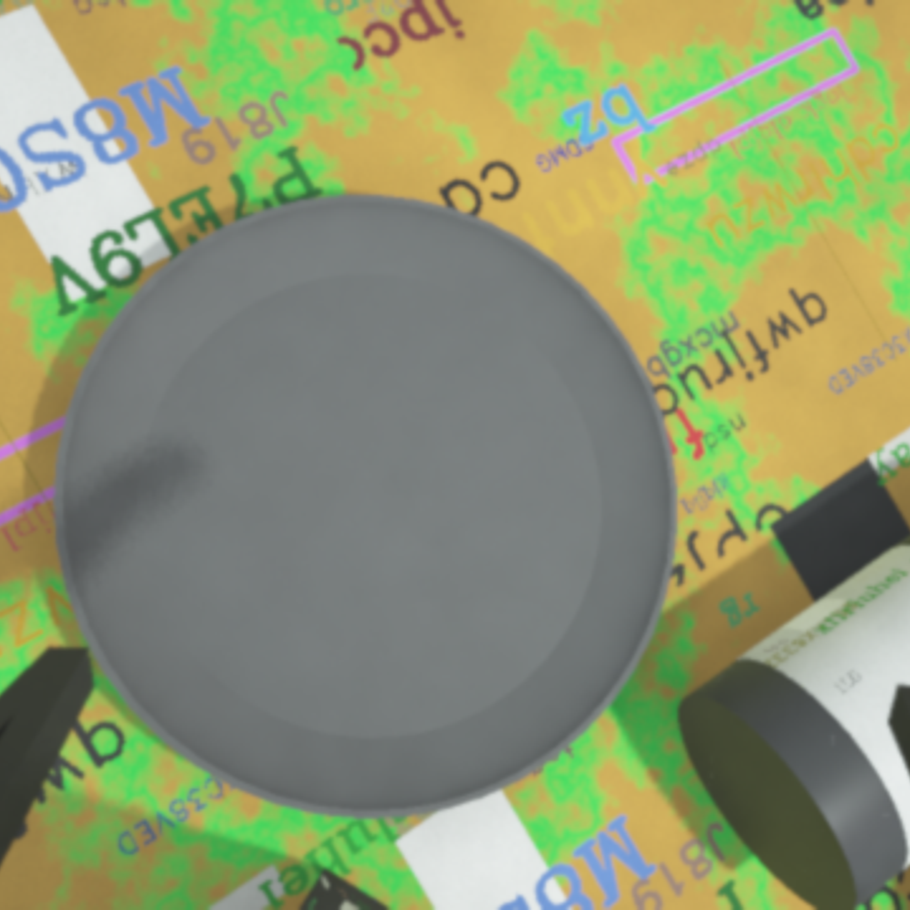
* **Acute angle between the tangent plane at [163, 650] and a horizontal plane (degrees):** 26
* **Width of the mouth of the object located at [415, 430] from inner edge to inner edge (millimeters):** 139
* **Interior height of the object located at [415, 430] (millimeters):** 10
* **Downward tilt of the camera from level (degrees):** 74
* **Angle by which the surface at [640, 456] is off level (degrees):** 34
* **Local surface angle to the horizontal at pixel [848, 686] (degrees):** 39
